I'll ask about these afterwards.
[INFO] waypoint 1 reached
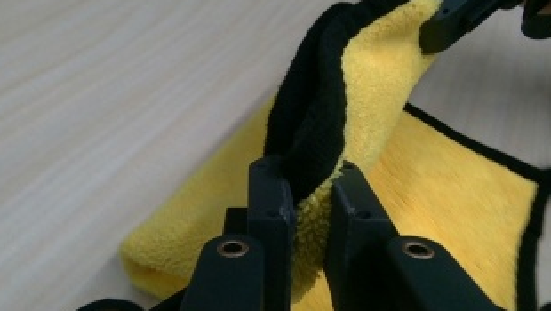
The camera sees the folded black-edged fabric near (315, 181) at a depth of 0.092 meters.
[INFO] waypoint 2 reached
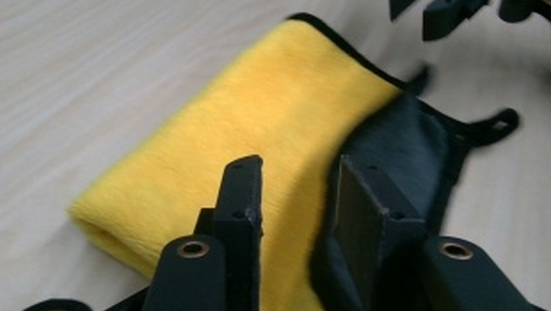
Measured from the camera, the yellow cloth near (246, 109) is 0.213 meters away.
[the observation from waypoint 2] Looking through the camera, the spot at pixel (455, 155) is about 0.254 meters away.
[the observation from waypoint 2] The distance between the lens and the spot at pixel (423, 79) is 0.302 meters.
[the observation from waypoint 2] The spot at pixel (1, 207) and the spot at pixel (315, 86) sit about 0.175 meters from each other.
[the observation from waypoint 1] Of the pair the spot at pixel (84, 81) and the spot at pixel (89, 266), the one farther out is the spot at pixel (84, 81).
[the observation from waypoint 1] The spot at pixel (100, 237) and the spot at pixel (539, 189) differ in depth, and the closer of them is the spot at pixel (100, 237).
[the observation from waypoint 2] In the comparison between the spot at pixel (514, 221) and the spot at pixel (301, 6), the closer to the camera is the spot at pixel (514, 221).
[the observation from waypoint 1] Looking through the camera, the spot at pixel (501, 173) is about 0.255 meters away.
